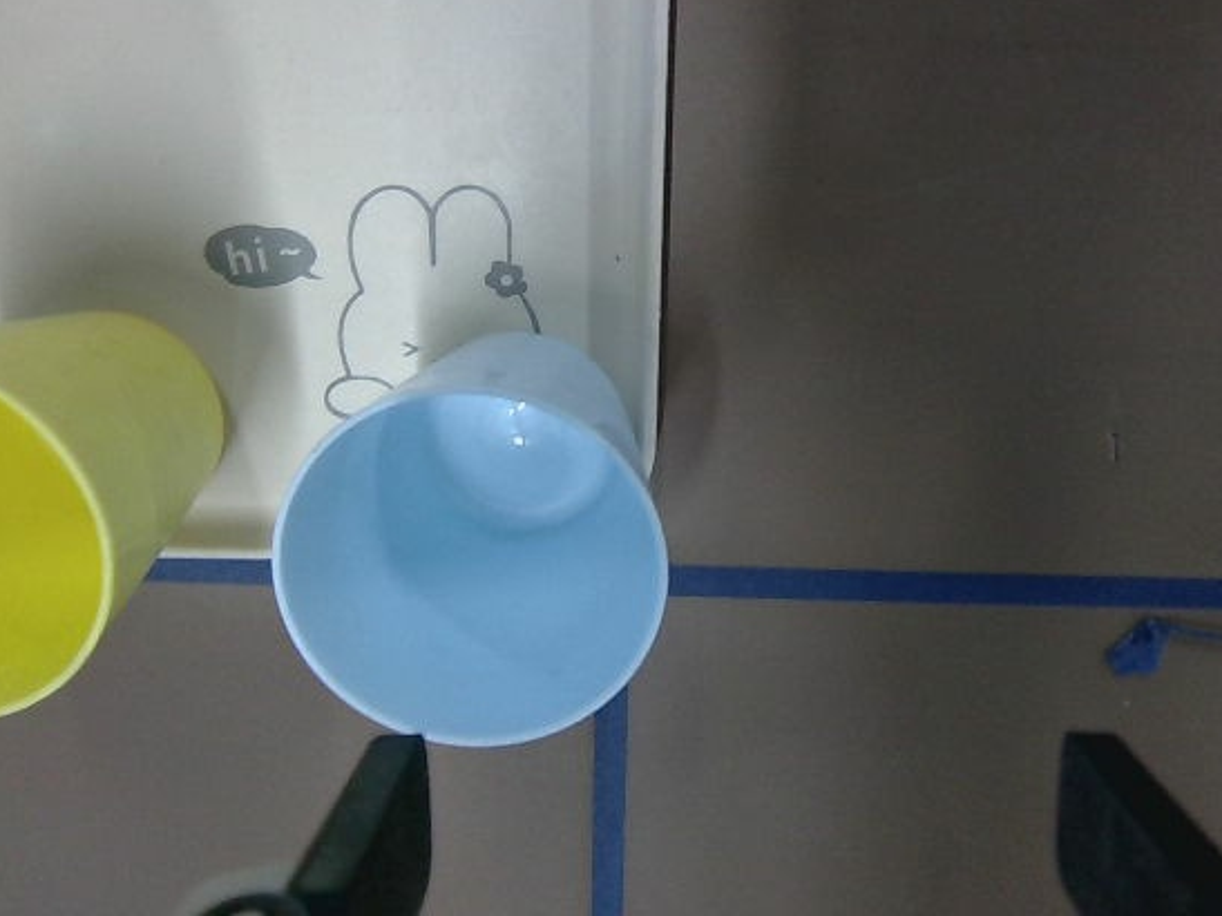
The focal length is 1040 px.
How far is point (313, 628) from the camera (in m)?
0.204
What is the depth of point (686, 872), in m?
0.326
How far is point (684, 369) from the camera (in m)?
0.278
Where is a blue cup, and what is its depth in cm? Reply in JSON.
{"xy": [472, 557], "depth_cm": 26.2}
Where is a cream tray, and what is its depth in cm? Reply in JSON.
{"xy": [512, 68], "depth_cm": 25.3}
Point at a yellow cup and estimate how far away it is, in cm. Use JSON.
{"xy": [52, 512], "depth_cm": 25.4}
